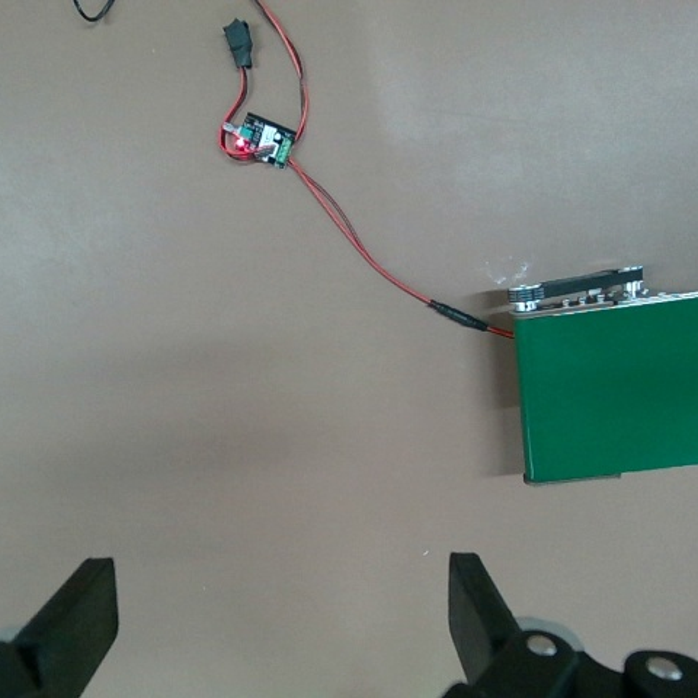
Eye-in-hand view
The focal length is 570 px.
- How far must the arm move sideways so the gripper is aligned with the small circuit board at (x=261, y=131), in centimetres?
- Looks like 4.6 centimetres to the left.
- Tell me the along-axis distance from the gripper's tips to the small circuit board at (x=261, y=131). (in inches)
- 14.7 inches.
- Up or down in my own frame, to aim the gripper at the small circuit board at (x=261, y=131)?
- Go up.
